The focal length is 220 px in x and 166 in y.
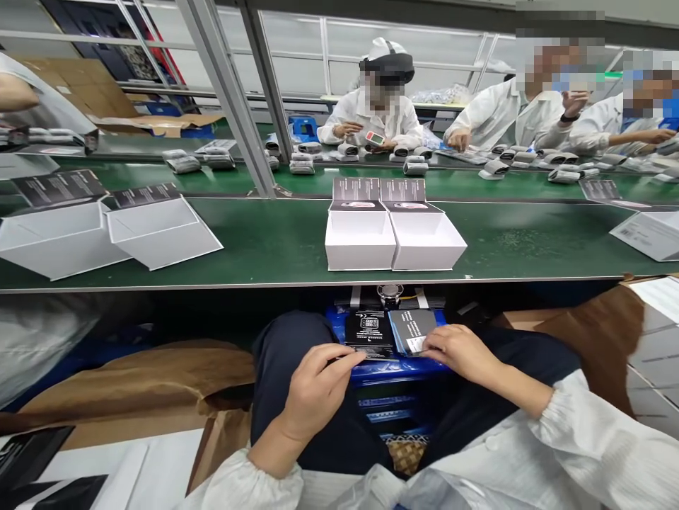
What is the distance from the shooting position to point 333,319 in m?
0.55

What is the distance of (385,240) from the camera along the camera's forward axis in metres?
0.36

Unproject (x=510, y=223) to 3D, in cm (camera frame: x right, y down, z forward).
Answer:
(121.0, -30.1, 138.3)

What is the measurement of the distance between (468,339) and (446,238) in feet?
0.72

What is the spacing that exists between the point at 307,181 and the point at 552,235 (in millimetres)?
777

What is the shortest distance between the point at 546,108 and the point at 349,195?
4.293ft

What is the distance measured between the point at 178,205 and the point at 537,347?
2.601 feet

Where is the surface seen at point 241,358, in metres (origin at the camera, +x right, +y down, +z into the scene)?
(-0.220, 0.316, 0.560)

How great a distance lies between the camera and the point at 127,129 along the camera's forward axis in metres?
2.52

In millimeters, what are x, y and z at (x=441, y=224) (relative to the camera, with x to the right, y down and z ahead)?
(191, -76, 383)

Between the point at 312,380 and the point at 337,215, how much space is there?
327 mm

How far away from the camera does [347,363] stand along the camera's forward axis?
0.27 meters

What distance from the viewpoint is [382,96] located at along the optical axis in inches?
41.34

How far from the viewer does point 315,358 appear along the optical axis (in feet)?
0.91

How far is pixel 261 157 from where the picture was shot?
0.53 meters

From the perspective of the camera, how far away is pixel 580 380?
31.8cm

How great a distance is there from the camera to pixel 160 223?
45.3 cm
